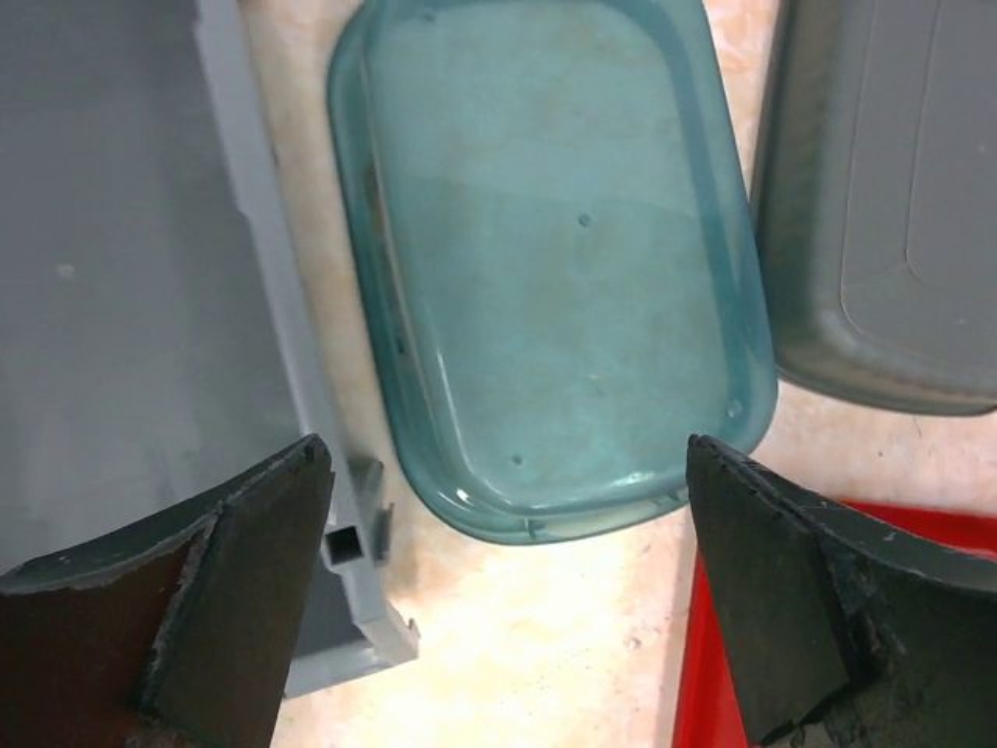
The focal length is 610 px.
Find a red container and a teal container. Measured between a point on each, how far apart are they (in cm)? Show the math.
Red container: at (708, 717), depth ≈ 41.9 cm
Teal container: at (549, 217), depth ≈ 40.8 cm
Offset in the image plane ≈ 36.2 cm
Depth offset = 41.9 - 40.8 = 1.1 cm
Total distance = sqrt(offset in the image plane^2 + depth offset^2) = sqrt(36.2^2 + 1.1^2) = 36.2 cm
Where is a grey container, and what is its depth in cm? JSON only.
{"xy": [874, 195], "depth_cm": 38.2}
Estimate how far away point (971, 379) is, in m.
0.396
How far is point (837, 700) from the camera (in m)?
0.080
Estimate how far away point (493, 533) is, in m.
0.400
